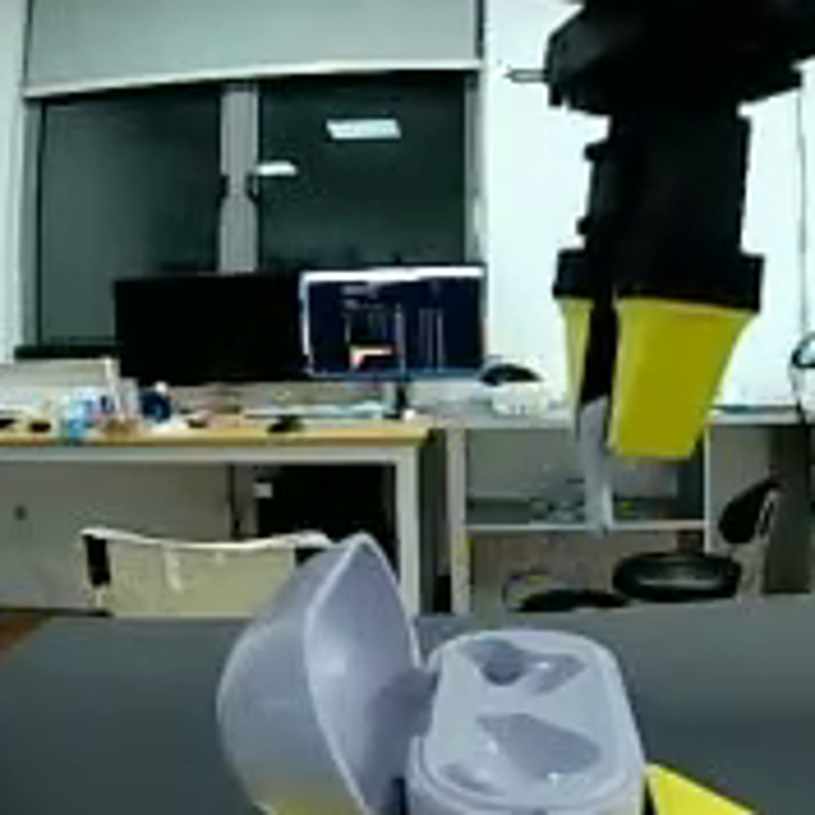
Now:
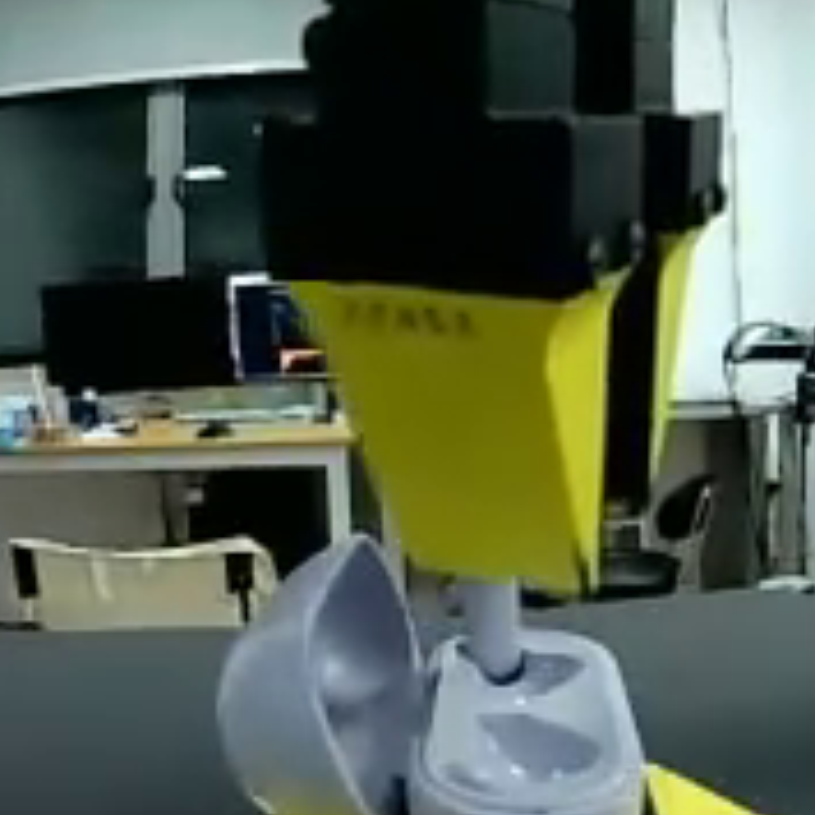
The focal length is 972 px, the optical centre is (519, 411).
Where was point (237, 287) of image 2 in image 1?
[309, 284]
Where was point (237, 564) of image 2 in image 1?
[307, 558]
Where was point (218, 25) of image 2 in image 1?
[291, 24]
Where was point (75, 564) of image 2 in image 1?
[147, 554]
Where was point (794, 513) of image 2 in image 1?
out of view
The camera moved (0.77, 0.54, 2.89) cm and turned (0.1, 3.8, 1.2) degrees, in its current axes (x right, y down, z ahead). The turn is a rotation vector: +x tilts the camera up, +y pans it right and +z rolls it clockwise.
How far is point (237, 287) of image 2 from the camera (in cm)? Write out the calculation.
Match in image 1: (309, 284)
Lens distortion: too large to triangulate
Depth by eye ≈ 246.4 cm
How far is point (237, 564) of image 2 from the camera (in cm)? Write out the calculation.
Match in image 1: (307, 558)
Lens distortion: too large to triangulate
Depth by eye ≈ 143.7 cm
